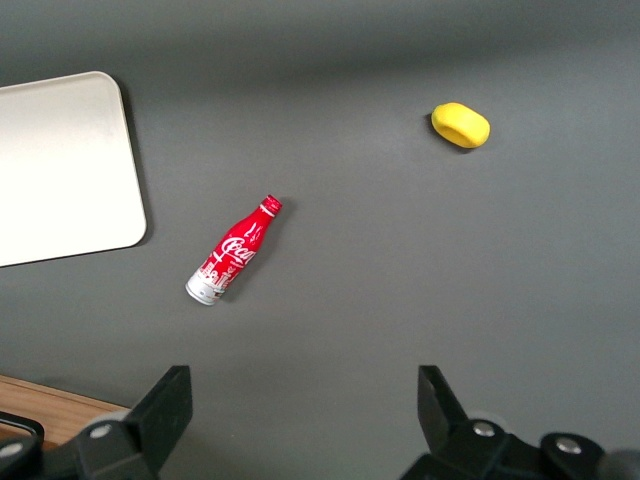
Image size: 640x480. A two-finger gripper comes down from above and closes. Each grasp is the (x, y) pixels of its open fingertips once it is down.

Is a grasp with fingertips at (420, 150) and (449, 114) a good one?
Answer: No

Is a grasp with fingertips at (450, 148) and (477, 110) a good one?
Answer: Yes

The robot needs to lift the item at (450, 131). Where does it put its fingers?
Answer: [[445, 145], [471, 107]]

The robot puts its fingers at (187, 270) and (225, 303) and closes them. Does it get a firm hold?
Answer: No

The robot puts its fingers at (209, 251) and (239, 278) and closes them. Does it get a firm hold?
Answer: Yes

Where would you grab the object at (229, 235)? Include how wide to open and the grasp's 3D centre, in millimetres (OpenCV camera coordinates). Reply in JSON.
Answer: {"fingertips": [[219, 232], [257, 263]], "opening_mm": 72, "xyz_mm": [-128, 11, 575]}

